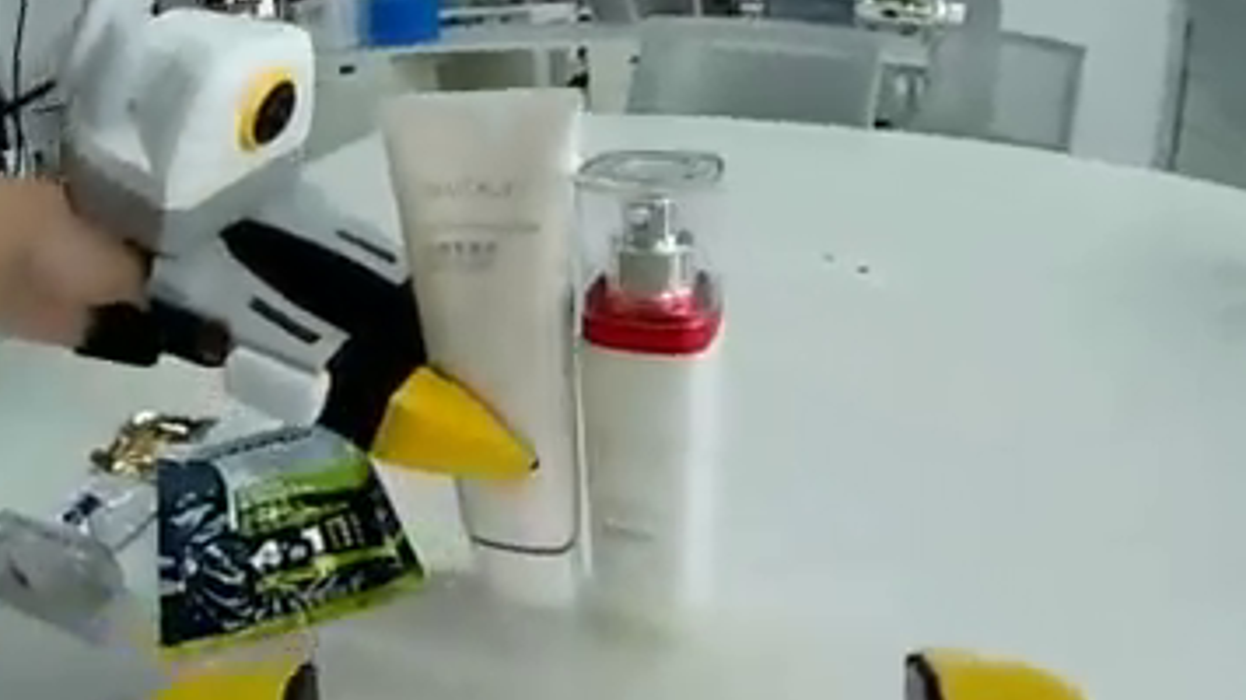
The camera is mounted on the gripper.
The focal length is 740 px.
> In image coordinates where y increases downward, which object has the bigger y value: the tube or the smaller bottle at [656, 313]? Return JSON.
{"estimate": "the smaller bottle"}
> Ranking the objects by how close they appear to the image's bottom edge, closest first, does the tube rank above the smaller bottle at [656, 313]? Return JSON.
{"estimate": "no"}
